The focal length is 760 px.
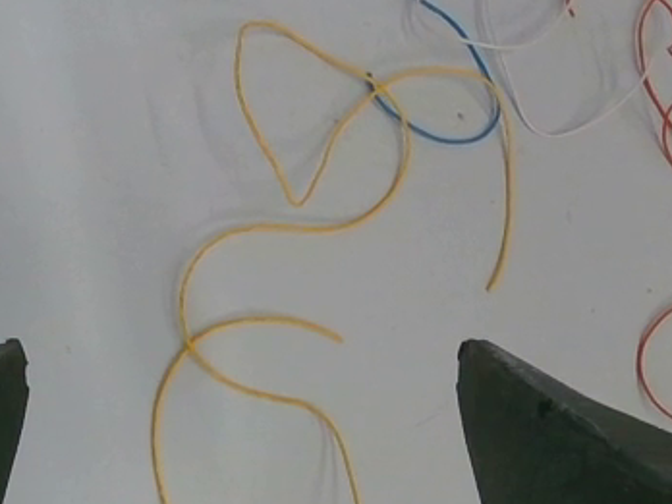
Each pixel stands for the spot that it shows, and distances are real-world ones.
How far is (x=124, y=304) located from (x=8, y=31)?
0.129 m

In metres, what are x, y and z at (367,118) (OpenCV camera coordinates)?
(0.015, -0.066, 0.379)

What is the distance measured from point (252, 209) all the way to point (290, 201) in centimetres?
1.9

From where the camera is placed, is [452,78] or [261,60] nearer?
[261,60]

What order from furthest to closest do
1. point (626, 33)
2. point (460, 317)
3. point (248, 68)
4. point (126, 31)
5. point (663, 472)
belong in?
point (626, 33), point (460, 317), point (248, 68), point (126, 31), point (663, 472)

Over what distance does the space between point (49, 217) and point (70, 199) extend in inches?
0.47

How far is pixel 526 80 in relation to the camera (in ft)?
1.374

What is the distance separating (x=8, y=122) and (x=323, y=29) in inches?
6.21

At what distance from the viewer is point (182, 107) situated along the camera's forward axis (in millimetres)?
342

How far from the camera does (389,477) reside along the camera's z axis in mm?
361

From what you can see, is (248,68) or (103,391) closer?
(103,391)

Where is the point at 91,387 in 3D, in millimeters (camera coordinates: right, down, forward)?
(-104, 58, 311)

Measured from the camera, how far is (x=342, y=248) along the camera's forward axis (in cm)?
36.5

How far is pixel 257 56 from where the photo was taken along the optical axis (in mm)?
359

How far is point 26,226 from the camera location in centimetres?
30.8

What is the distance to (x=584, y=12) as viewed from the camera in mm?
440

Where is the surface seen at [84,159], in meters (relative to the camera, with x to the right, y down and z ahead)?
(-0.111, -0.041, 0.321)

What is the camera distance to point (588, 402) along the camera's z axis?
0.113 m

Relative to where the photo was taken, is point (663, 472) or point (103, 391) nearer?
point (663, 472)

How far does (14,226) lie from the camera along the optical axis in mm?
306

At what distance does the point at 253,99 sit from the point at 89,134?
0.260ft

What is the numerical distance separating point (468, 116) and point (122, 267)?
0.640 ft

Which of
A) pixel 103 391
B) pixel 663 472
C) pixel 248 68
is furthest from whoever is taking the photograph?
pixel 248 68
